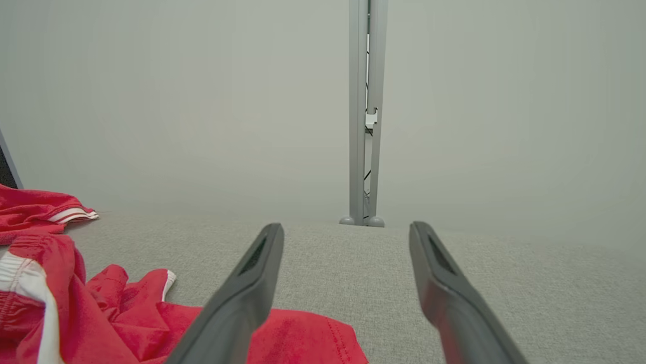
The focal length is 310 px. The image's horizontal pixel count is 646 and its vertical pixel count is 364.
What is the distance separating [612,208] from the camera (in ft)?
2.091

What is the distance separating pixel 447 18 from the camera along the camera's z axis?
60.0 cm

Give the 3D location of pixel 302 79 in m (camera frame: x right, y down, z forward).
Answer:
(-0.045, -0.217, 0.690)

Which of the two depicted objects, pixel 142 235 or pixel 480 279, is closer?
pixel 480 279

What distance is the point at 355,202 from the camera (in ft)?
2.514

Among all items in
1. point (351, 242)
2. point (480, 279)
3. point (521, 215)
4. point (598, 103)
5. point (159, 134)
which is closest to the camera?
point (480, 279)

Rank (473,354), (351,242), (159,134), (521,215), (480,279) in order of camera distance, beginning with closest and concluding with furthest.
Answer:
1. (473,354)
2. (480,279)
3. (351,242)
4. (521,215)
5. (159,134)

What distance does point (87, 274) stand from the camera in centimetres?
34.7

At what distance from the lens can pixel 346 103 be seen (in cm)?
68.8

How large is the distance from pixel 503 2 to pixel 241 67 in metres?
0.532

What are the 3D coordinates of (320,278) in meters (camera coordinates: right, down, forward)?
(-0.003, 0.103, 0.329)

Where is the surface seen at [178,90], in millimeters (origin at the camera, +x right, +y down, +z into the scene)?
(-333, -210, 755)

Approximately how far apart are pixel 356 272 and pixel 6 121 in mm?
1091

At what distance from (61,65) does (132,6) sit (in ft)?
0.840

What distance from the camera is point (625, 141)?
59.1cm

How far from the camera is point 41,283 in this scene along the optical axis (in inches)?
7.39

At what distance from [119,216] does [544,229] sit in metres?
0.859

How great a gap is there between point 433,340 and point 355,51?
569mm

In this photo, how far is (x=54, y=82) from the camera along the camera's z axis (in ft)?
2.672

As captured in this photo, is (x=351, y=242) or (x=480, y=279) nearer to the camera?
(x=480, y=279)

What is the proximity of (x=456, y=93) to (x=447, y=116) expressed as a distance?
4.9 cm

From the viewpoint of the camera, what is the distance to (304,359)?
0.678ft

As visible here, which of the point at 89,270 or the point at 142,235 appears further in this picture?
the point at 142,235
